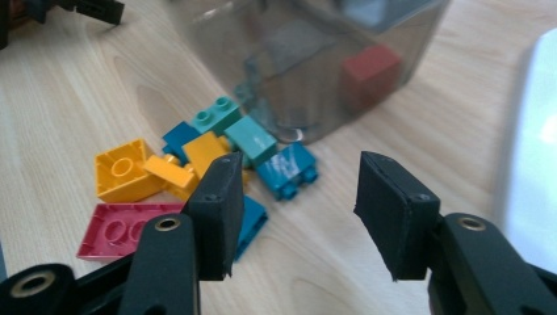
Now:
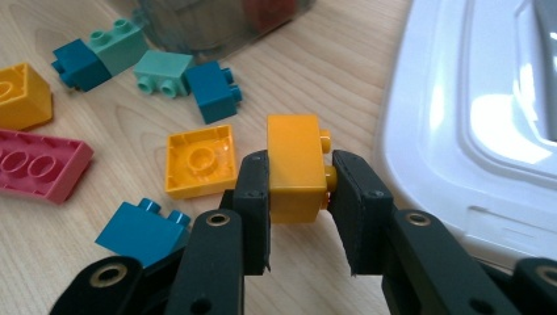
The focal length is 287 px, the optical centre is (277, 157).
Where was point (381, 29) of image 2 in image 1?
[485, 116]
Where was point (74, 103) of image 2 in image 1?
hidden
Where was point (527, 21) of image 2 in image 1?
out of view
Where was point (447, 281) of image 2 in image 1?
on the gripper
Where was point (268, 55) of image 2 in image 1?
[363, 139]
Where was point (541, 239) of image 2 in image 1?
out of view
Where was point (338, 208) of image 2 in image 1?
on the gripper
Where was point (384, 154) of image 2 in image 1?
hidden
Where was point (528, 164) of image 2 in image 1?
out of view
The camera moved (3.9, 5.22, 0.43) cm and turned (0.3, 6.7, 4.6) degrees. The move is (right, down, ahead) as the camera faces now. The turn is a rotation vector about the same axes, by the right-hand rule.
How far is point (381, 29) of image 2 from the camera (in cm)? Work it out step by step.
In image 1: (485, 116)
Lens distortion: small
With the camera's turn undone = (485, 116) rotated by (-0.3, -6.7, -4.6) degrees = (434, 106)
Shift in y = 106 - 29 = 77 px
Pixels from centre = 106 - 157 = -51 px
Depth = (focal length * move down - pixels from centre * move ahead) / shift = (287 * 5.22 - (-51) * 0.43) / 77 = (1498.14 - (-21.93)) / 77 = 1520.07 / 77 = 19.7 cm
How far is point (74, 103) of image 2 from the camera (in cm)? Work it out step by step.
In image 1: hidden, so can't triangulate
Depth ≈ 17.7 cm
